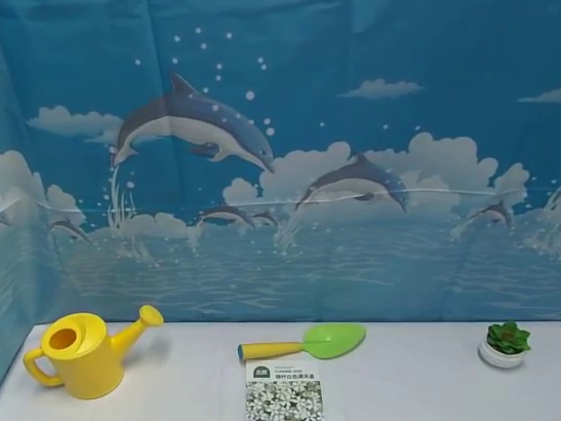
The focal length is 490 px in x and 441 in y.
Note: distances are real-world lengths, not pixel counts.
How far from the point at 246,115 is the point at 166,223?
8.19 inches

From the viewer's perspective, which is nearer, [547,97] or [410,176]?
[547,97]

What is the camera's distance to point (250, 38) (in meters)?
0.510

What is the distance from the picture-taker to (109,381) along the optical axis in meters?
0.719

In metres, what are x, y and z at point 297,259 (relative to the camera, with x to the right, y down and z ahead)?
(0.026, 0.082, 0.742)

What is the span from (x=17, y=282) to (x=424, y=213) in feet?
2.067

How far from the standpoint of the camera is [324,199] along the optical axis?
657 mm

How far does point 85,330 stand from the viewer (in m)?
0.684

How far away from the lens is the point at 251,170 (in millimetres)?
616

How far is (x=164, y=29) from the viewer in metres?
0.499

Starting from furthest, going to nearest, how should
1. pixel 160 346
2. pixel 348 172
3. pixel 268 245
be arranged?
pixel 160 346
pixel 268 245
pixel 348 172

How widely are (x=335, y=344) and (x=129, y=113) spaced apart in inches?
19.70

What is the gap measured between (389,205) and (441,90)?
0.184 metres

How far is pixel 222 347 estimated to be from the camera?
80.6cm

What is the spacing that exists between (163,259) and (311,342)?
11.19 inches

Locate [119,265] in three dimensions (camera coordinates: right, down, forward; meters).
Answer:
(-0.249, 0.093, 0.731)

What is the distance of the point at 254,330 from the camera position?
32.93 inches

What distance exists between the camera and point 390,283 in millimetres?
797

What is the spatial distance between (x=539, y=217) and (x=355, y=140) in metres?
0.296

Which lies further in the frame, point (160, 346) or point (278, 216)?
point (160, 346)

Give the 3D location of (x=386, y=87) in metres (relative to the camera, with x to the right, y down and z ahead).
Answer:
(0.113, -0.147, 0.557)

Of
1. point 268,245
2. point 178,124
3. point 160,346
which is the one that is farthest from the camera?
point 160,346
